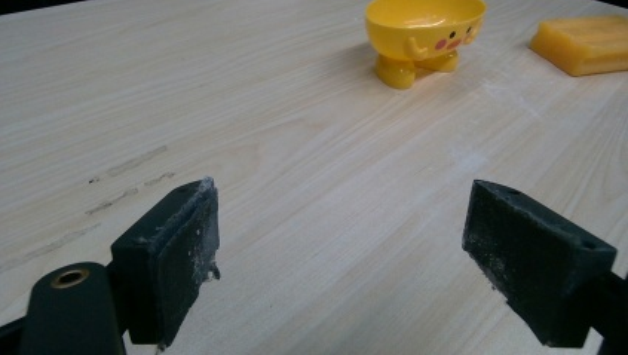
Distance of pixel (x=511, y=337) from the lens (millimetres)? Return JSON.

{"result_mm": 156}

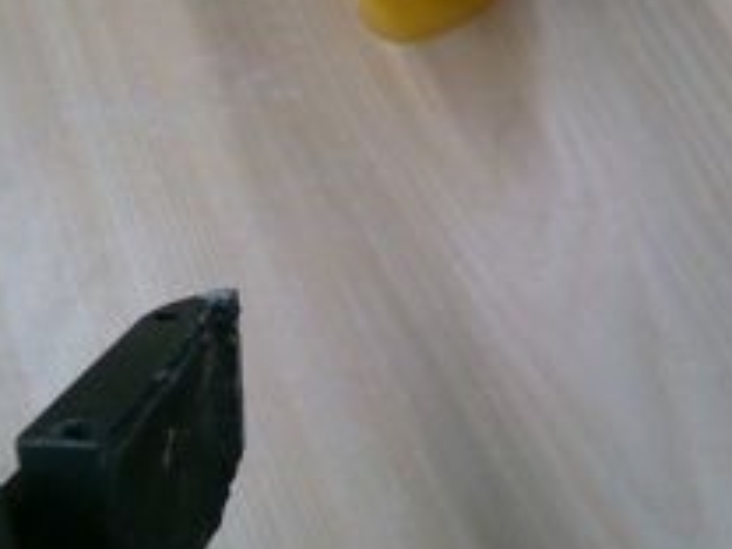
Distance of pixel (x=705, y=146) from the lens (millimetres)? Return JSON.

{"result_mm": 205}

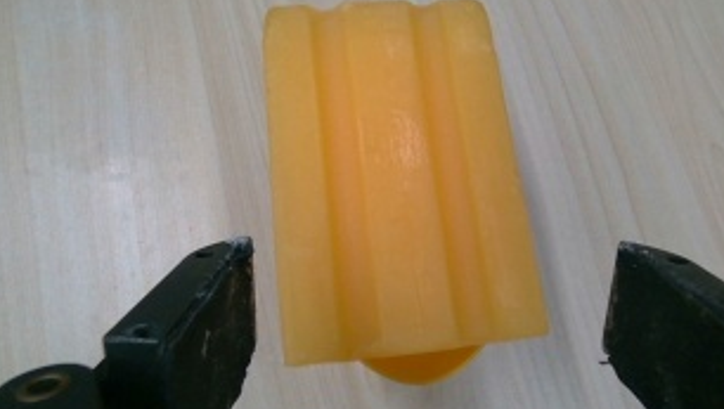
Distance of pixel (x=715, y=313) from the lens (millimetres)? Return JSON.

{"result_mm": 70}

